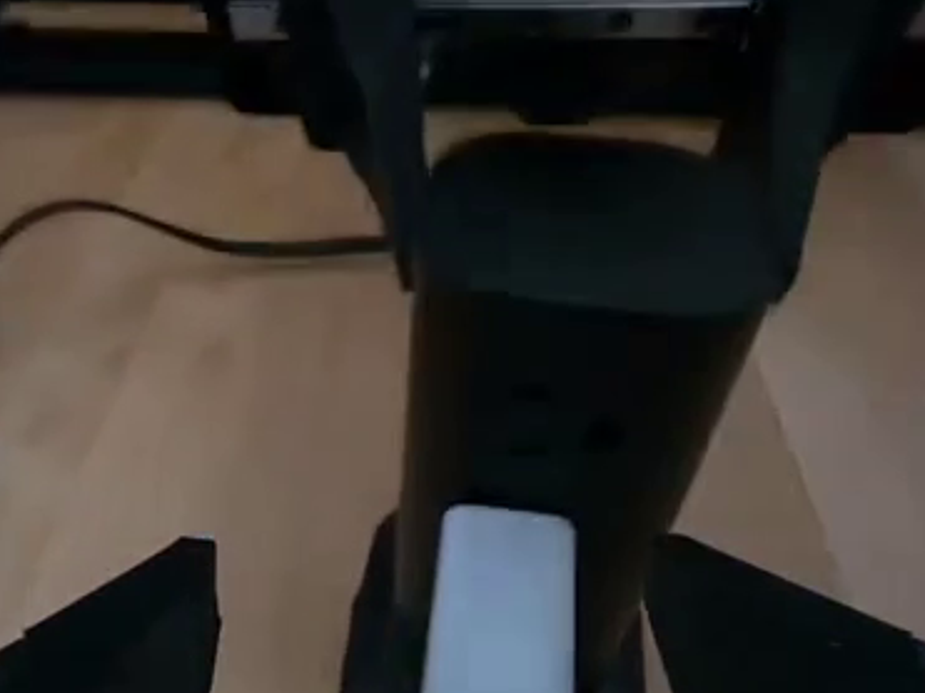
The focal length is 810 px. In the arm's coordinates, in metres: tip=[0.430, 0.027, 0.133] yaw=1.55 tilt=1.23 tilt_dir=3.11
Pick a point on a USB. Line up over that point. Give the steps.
USB: pixel (492, 679)
Going straight down, the gripper lands at: (420, 660)
Offset right in the picture ≈ 0.011 m
Offset up in the picture ≈ -0.004 m
Picture right, in the arm's axes = (cos(yaw), sin(yaw)) = (cos(1.55), sin(1.55)) = (0.021, 1.000)
Picture up, in the arm's axes = (-sin(yaw), cos(yaw)) = (-1.000, 0.021)
Move = offset right * picture right + offset up * picture up = 0.011 * (0.021, 1.000) + (-0.004) * (-1.000, 0.021) = (0.004, 0.011) m
Target = tip + move = (0.430, 0.027) + (0.004, 0.011) = (0.434, 0.038) m
Length of the move = sqrt(0.004^2 + 0.011^2) = 0.012 m
Already lined up (within 0.02 m)? 0.012 < 0.02, so yes
